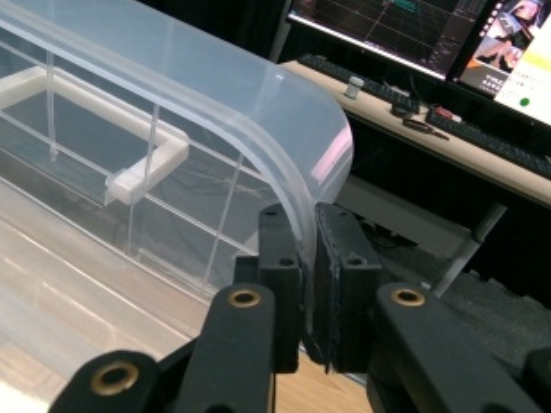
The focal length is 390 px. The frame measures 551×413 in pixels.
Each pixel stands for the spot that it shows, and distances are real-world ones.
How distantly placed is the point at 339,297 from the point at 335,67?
55.45 inches

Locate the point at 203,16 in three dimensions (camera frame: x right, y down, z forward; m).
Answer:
(-0.340, -0.891, 1.818)

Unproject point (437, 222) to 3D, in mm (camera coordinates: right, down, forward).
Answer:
(645, 64, 1554)

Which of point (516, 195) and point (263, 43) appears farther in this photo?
point (263, 43)

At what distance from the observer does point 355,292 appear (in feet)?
0.254

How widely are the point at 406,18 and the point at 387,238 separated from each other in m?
1.084

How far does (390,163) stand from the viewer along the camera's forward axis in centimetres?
180.3

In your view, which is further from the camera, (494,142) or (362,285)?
(494,142)

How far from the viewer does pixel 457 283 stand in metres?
1.926

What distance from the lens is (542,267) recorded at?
1.898 m

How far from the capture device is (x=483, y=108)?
138.5 centimetres

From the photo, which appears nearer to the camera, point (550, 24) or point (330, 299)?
point (330, 299)

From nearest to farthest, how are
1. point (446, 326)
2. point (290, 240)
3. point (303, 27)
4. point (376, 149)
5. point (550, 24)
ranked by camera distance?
point (446, 326) → point (290, 240) → point (550, 24) → point (303, 27) → point (376, 149)

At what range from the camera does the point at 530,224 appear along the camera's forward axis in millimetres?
1826

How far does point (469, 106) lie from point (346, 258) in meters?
1.530

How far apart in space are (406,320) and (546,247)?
7.216ft

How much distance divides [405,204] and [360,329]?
158.5 cm

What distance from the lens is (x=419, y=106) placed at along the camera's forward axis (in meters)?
1.325

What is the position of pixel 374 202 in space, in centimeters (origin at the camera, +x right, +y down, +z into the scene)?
(40.6, -1.5, 159.6)

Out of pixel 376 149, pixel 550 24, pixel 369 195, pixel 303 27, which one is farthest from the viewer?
pixel 376 149

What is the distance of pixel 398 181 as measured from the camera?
1842 mm

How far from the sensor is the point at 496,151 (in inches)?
45.82

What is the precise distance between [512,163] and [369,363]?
4.118 ft
